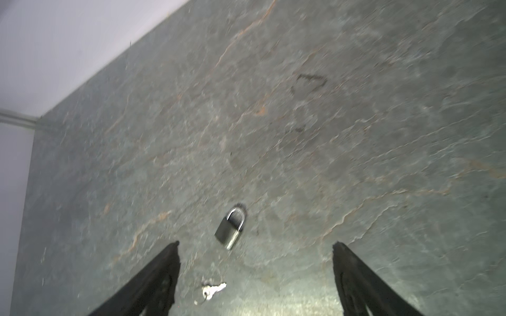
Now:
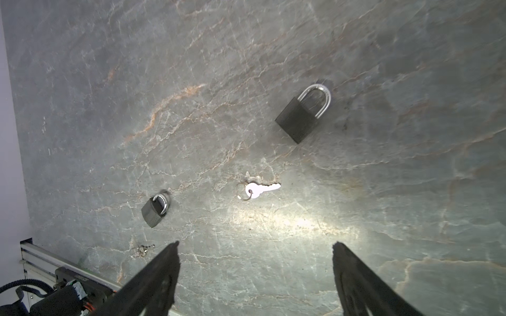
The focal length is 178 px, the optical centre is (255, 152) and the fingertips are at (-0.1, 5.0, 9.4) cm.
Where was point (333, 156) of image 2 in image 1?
[255, 255]
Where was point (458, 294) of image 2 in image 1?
out of view
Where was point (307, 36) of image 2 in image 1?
[228, 177]
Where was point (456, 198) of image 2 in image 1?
[328, 276]
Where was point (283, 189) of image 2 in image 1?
[228, 287]
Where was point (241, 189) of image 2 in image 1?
[199, 292]
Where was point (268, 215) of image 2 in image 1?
[220, 314]
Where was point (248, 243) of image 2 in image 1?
out of view
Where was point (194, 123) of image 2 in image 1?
[164, 241]
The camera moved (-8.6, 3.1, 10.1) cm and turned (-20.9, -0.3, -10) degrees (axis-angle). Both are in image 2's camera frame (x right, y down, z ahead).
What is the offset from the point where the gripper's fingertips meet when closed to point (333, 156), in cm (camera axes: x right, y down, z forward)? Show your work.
Match in image 1: (255, 255)
Lens distortion: small
Without the rotation = (255, 255) rotated by (20.9, 0.3, 10) degrees = (245, 180)
Shift in x = 245 - 333 = -88 px
Pixels from centre = 245 - 255 = -10 px
Depth = (focal length · move right - pixels from centre · move ahead) / shift = (178 · (-8.6) - (-10) · 10.1) / (-88) = (-1530.8 - (-101)) / (-88) = -1429.8 / (-88) = 16.2 cm
Right of the camera = (x - centre x) · depth / focal length = (333 - 255) · 16.2 / 178 = 7.1 cm
Down from the camera = (y - centre y) · depth / focal length = (156 - 152) · 16.2 / 178 = 0.4 cm
Offset = (right, down, depth) - fingertips = (7.1, 0.4, 16.2) - (-0.1, 5.0, 9.4) = (7.2, -4.6, 6.8) cm
Between the fingers? no
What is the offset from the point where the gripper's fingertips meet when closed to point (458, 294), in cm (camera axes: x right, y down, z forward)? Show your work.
Match in image 1: out of view, so can't triangulate
Depth by eye ≈ 13.8 cm
Right of the camera ≈ 15.8 cm
Down from the camera ≈ 10.4 cm
Offset = (right, down, depth) - fingertips = (15.8, 10.4, 13.8) - (-0.1, 5.0, 9.4) = (15.9, 5.4, 4.4) cm
Between the fingers? no
